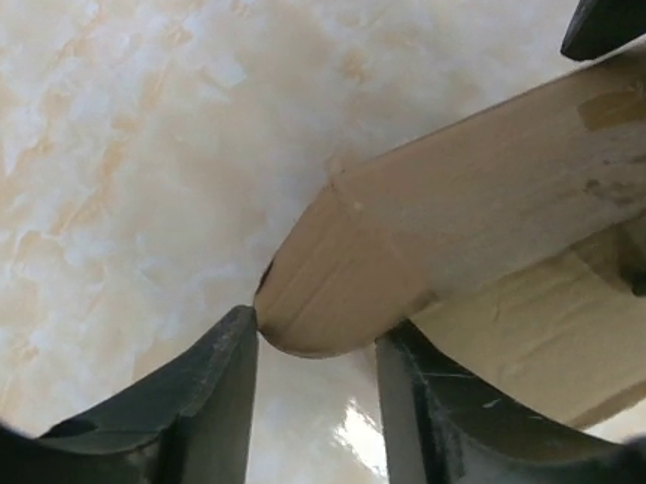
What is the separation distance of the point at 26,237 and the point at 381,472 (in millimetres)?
177

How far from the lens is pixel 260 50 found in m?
0.258

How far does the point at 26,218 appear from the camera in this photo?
0.242 metres

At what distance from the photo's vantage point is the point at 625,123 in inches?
5.27

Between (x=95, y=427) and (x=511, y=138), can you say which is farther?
(x=511, y=138)

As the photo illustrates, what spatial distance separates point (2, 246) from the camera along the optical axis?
0.239m

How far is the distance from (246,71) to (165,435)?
212 mm

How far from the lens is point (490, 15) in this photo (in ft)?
0.882

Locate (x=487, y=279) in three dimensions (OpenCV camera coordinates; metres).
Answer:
(0.034, 0.008, 0.121)

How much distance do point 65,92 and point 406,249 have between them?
0.189m

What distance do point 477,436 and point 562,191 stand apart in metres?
0.074

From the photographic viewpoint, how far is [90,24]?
0.830 feet

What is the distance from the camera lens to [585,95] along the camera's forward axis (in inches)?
5.74

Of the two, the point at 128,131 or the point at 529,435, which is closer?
the point at 529,435

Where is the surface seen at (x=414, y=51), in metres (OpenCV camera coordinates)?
(0.041, -0.085, 0.264)

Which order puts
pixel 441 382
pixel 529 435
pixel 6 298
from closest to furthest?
pixel 529 435 → pixel 441 382 → pixel 6 298

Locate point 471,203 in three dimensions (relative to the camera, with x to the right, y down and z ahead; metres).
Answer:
(0.033, -0.009, 0.131)

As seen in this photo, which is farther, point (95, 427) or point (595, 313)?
point (595, 313)

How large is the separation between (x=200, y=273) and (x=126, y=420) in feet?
0.558

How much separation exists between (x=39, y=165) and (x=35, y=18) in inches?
2.59

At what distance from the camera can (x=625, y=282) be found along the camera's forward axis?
0.151 meters

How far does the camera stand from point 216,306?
24.4 centimetres

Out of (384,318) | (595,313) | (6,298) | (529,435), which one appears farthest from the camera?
(6,298)
